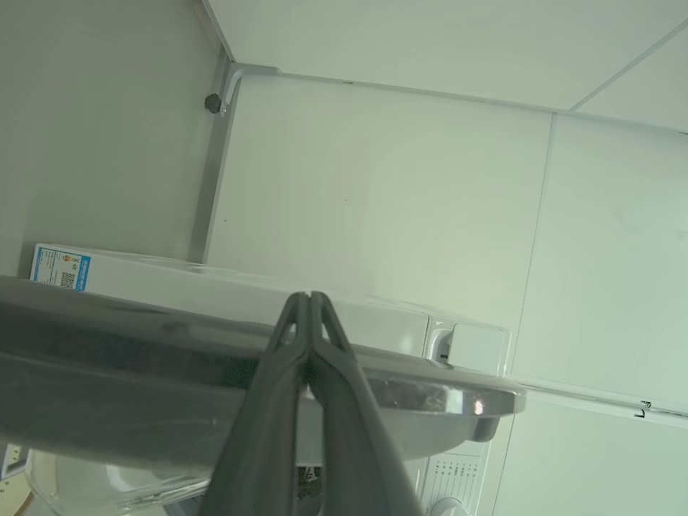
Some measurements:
**Is pixel [219, 239] out past 20 inches from the camera?**
yes

**Depth comparison between pixel [170, 109] and pixel [536, 439]: which is farther?**
pixel [536, 439]

**From where the camera is, is pixel [13, 239] the more distant one compared to pixel [555, 48]?**
no

**Can you tell how far pixel [526, 466] is from the camera?**
43.6 inches

**If I drew a straight line from pixel [536, 439] to pixel [170, 109], how long would it be?**
56.6 inches

**how far between pixel [219, 239] and pixel [13, 239]**
23.8 inches

**Checking: how far is pixel [624, 491] from my camera right now?**
43.4 inches

